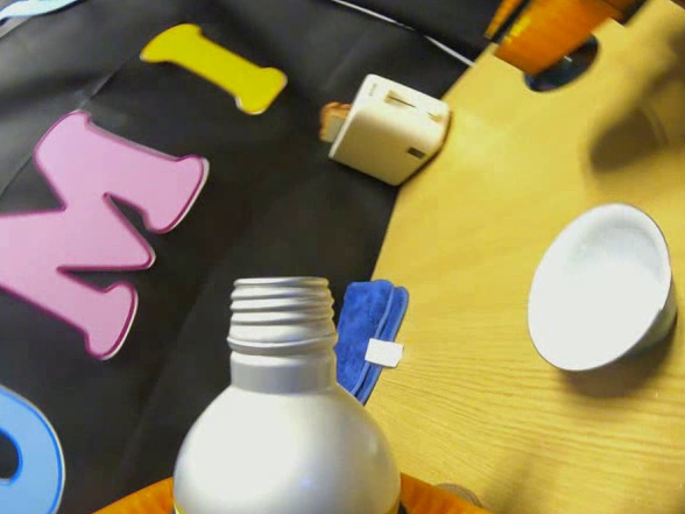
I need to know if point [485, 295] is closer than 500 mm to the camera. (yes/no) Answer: Yes
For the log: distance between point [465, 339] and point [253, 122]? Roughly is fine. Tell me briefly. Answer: My estimate is 468 mm.
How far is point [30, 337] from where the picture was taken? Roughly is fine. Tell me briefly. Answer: It's about 319 mm away.
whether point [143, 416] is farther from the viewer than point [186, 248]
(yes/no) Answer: No
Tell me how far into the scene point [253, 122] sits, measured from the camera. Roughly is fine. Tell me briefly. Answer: Depth: 546 mm.
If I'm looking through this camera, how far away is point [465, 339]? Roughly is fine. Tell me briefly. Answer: Looks like 321 mm.
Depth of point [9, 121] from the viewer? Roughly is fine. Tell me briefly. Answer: About 359 mm.
